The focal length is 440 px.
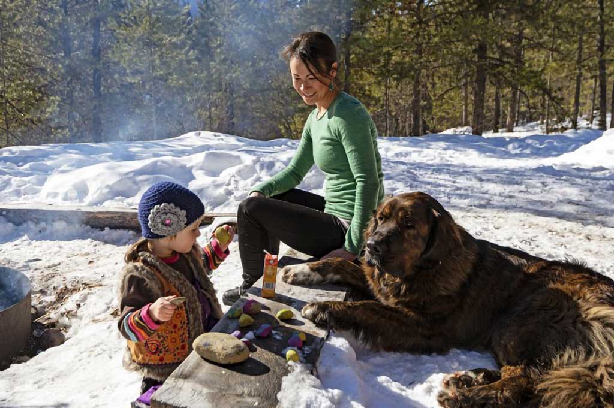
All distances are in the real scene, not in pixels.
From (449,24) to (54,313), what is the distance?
15.5 m

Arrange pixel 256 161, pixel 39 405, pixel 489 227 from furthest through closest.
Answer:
1. pixel 256 161
2. pixel 489 227
3. pixel 39 405

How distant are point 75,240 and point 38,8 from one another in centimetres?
2157

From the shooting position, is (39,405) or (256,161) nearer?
(39,405)

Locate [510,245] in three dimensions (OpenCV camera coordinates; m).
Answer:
(2.17, 0.44, 4.75)

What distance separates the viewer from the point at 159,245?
231 cm

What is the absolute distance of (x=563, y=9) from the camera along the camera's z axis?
1653 centimetres

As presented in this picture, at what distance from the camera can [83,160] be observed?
973cm

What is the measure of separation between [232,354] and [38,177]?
310 inches

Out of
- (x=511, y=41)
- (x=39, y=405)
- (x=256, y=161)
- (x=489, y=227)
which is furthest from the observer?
(x=511, y=41)

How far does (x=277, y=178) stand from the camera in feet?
11.8

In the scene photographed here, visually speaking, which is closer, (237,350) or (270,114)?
(237,350)

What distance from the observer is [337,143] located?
316cm

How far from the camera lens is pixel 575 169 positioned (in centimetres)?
844

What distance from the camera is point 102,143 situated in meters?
12.6

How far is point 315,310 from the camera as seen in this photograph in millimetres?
2436

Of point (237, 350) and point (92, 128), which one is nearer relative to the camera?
point (237, 350)

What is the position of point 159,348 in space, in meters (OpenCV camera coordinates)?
(-0.73, 0.71, 2.19)

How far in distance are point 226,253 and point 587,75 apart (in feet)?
111

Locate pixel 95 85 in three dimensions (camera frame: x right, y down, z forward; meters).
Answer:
(-10.93, -6.09, 22.91)

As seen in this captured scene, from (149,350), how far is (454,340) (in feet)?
5.32

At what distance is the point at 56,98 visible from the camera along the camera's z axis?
2166 centimetres

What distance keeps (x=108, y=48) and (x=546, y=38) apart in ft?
74.9
